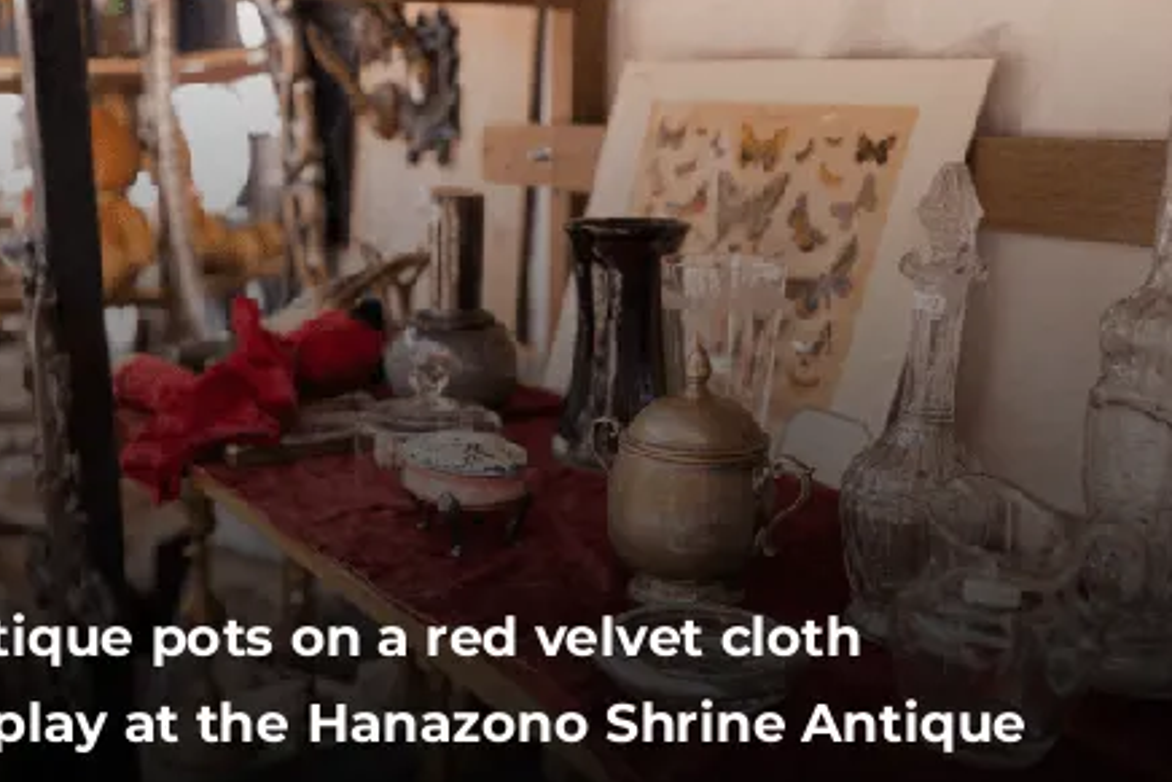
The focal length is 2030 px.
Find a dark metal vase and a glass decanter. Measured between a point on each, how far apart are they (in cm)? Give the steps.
Dark metal vase: at (614, 326), depth ≈ 149.7 cm
Glass decanter: at (917, 412), depth ≈ 125.0 cm
Gap in the image plane ≈ 18.6 cm
Depth gap = 149.7 - 125.0 = 24.7 cm
Total distance = sqrt(gap in the image plane^2 + depth gap^2) = sqrt(18.6^2 + 24.7^2) = 30.9 cm
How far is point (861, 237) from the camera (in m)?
1.53
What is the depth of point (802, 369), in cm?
156.8
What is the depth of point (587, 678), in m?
1.19
